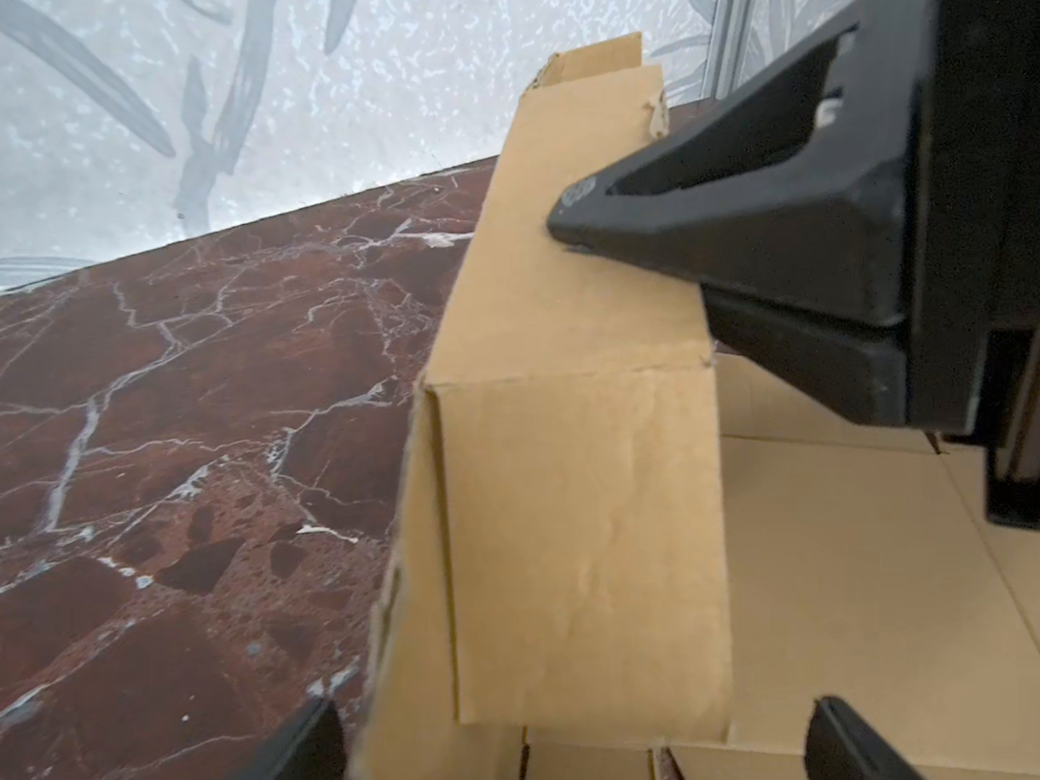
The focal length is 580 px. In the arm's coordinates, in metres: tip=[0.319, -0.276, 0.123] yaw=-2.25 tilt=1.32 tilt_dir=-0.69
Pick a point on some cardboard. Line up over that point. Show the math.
Cardboard: pixel (570, 372)
Where the gripper would land: (570, 745)
Error right in the picture ~ -0.002 m
Error up in the picture ~ 0.036 m
Picture right, in the arm's axes = (cos(yaw), sin(yaw)) = (cos(-2.25), sin(-2.25)) = (-0.628, -0.778)
Picture up, in the arm's axes = (-sin(yaw), cos(yaw)) = (0.778, -0.628)
Move = error right * picture right + error up * picture up = -0.002 * (-0.628, -0.778) + 0.036 * (0.778, -0.628) = (0.029, -0.021) m
Target = tip + move = (0.319, -0.276) + (0.029, -0.021) = (0.348, -0.297) m
Length of the move = sqrt(0.029**2 + (-0.021)**2) = 0.036 m
Lined up before the move (within 0.02 m)? 0.036 >= 0.02, so no
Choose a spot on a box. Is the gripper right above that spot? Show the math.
Box: pixel (979, 635)
Where the gripper would land: (570, 745)
Error right in the picture ~ 0.172 m
Error up in the picture ~ 0.078 m
Picture right, in the arm's axes = (cos(yaw), sin(yaw)) = (cos(-2.25), sin(-2.25)) = (-0.628, -0.778)
Picture up, in the arm's axes = (-sin(yaw), cos(yaw)) = (0.778, -0.628)
Move = error right * picture right + error up * picture up = 0.172 * (-0.628, -0.778) + 0.078 * (0.778, -0.628) = (-0.047, -0.183) m
Target = tip + move = (0.319, -0.276) + (-0.047, -0.183) = (0.272, -0.459) m
Length of the move = sqrt((-0.047)**2 + (-0.183)**2) = 0.189 m
Lined up (within 0.02 m)? 0.189 >= 0.02, so no
